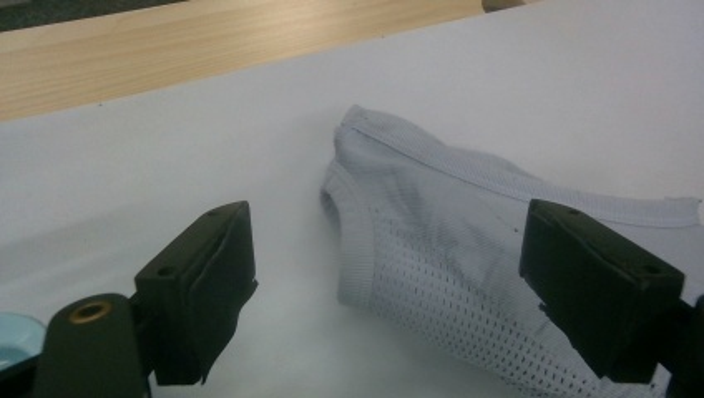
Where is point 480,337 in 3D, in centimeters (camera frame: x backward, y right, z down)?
(-14.5, 5.2, 5.6)

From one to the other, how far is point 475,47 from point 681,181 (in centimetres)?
18.4

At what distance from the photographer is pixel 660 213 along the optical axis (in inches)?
7.05

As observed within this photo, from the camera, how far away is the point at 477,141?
0.254 m

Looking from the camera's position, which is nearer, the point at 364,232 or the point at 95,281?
the point at 364,232

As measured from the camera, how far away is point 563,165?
25.6 cm

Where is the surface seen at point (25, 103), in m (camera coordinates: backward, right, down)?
(-0.243, -0.222, -0.065)

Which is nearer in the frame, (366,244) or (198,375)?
(198,375)

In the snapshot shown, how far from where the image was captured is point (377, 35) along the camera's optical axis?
12.25 inches

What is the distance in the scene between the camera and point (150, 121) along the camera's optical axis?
0.226m

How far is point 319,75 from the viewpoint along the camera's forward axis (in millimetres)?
259

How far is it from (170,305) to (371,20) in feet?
1.024

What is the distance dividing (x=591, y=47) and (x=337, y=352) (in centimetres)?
32.9

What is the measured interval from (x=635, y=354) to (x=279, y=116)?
8.57 inches

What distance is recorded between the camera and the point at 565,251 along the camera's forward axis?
3.12 inches

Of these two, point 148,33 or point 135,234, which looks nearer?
point 135,234

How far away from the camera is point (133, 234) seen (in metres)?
0.197
